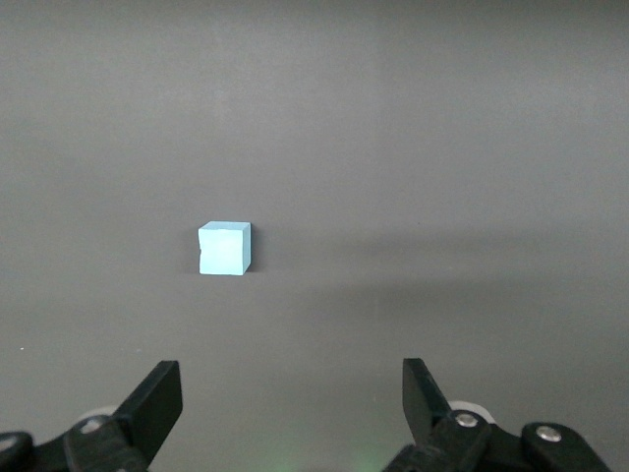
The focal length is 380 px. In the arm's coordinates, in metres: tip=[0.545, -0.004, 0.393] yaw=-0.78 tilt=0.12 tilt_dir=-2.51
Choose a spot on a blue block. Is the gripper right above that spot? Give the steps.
Blue block: at (223, 248)
Spot straight below the gripper: (315, 226)
Offset right in the picture ≈ -0.120 m
Offset up in the picture ≈ -0.016 m
Picture right, in the arm's axes = (cos(yaw), sin(yaw)) = (cos(-0.78), sin(-0.78)) = (0.711, -0.703)
Picture up, in the arm's axes = (-sin(yaw), cos(yaw)) = (0.703, 0.711)
Move = offset right × picture right + offset up × picture up = -0.120 × (0.711, -0.703) + (-0.016) × (0.703, 0.711) = (-0.097, 0.073) m
Goal = tip + move = (0.545, -0.004) + (-0.097, 0.073) = (0.448, 0.069) m
Length of the move = √((-0.097)² + 0.073²) = 0.121 m
Lined up (within 0.02 m)? 0.121 ≥ 0.02, so no
